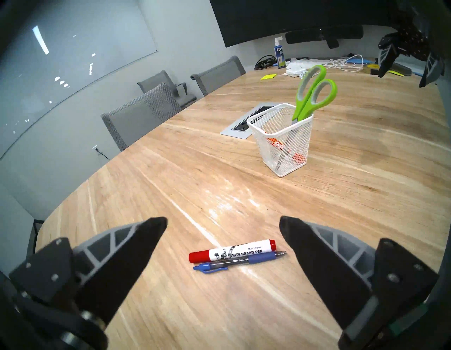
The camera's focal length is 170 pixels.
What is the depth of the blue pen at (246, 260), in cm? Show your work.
True span ≈ 13.6 cm
Edge pixels: (196, 270), (286, 253)
Span in the image = √((286 − 196)² + (270 − 253)²) = 92 px
Depth = focal length × true span ÷ span in the image = 170 × 13.6 ÷ 92 = 25.1 cm
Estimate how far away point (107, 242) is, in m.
0.070
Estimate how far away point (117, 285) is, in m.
0.063
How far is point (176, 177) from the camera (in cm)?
47.0
